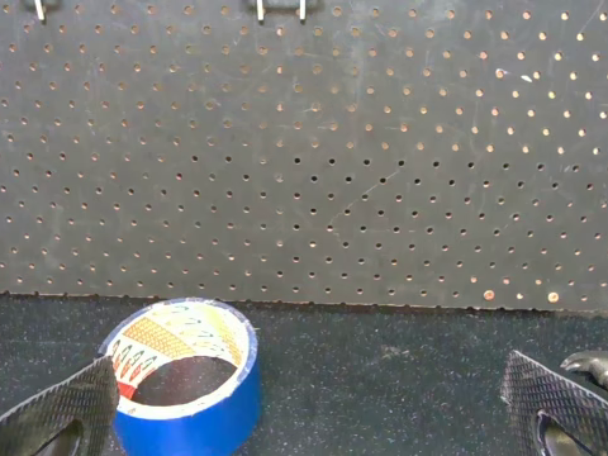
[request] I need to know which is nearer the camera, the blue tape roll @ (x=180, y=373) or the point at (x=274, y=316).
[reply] blue tape roll @ (x=180, y=373)
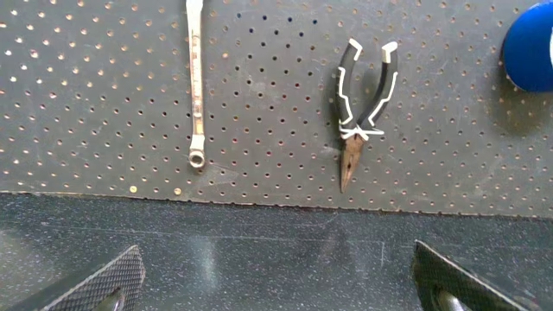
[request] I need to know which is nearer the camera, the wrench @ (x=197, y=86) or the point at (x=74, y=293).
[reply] point at (x=74, y=293)
